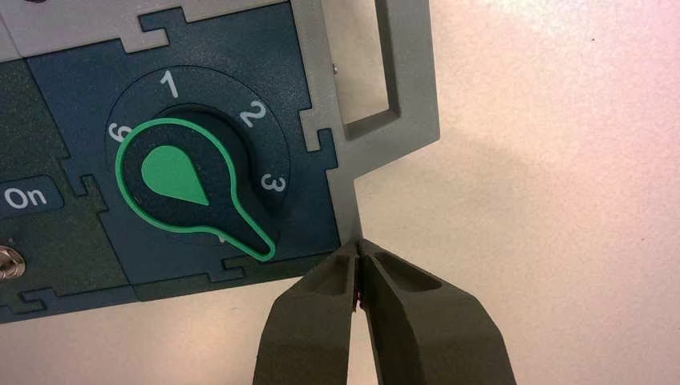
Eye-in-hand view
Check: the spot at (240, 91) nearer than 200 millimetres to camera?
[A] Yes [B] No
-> [A]
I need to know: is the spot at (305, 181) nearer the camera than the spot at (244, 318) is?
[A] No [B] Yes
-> [B]
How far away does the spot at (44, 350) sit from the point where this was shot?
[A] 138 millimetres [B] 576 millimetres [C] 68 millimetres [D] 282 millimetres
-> [D]
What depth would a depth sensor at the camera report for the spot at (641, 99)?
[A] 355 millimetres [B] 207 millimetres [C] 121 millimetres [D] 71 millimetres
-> [B]
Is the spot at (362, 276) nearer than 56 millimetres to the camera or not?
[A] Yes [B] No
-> [B]
